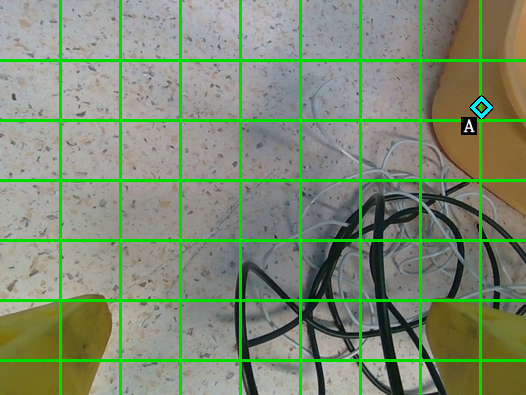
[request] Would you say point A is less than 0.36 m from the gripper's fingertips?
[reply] Yes.
